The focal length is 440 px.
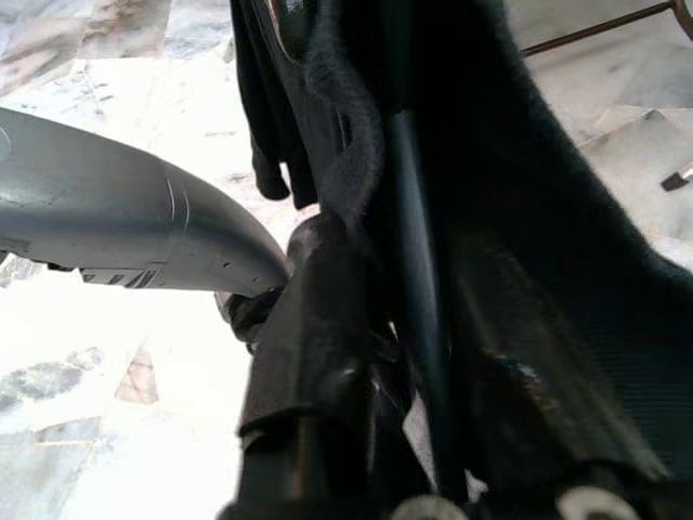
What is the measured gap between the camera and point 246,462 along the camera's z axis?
7.3cm

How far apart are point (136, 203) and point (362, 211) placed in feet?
0.723

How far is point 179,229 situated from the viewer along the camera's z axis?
28.3 cm

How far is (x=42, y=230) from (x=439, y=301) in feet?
0.767

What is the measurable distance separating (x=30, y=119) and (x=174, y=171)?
0.083m

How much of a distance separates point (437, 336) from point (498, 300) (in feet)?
0.040

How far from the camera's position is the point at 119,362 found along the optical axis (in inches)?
32.83

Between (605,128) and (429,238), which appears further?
(605,128)

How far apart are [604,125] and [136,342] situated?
3.426ft

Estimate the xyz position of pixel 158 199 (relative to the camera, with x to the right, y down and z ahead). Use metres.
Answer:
(-0.116, -0.034, 0.270)

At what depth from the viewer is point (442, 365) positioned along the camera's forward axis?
69mm

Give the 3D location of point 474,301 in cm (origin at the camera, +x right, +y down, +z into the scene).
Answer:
(1.9, 0.7, 6.4)

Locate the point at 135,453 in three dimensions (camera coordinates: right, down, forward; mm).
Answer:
(-373, 352, 768)

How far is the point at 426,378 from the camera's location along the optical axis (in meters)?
0.070

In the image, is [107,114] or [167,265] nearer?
[167,265]

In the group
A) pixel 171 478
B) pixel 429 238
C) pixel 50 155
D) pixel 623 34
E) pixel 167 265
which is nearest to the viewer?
pixel 429 238

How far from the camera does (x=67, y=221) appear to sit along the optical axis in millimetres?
232

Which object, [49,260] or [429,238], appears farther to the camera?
[49,260]

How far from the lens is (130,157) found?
10.43 inches

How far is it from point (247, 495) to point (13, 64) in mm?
1504

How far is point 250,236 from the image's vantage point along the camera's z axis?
1.138 feet

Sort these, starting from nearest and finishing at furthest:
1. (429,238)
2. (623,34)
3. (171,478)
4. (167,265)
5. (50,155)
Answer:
(429,238)
(50,155)
(167,265)
(171,478)
(623,34)

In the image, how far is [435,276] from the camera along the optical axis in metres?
0.072
